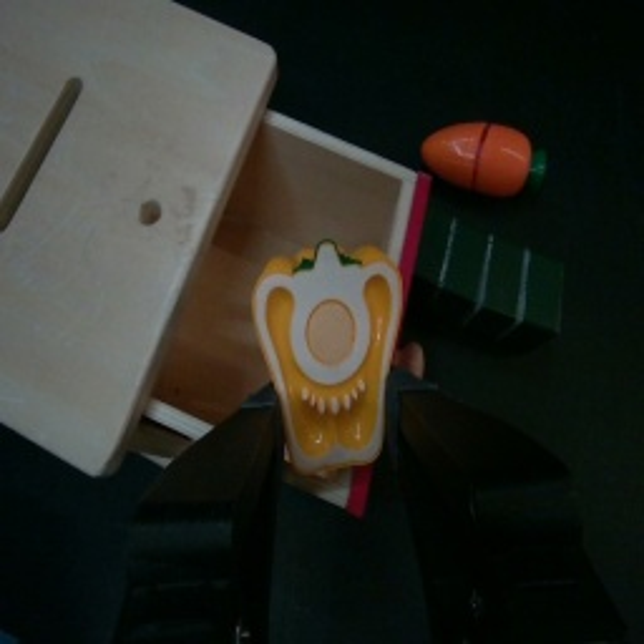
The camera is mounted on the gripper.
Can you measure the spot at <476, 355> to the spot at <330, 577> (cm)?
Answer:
13.5
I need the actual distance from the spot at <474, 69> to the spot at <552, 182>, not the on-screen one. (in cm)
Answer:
9.0
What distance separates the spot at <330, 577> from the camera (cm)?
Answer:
22.3
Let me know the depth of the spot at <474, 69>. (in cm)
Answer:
30.5
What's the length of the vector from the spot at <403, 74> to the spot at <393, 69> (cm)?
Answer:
0.8
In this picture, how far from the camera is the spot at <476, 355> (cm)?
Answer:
25.2
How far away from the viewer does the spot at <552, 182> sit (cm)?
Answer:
28.4
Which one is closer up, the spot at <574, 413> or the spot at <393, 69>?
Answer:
spot at <574, 413>
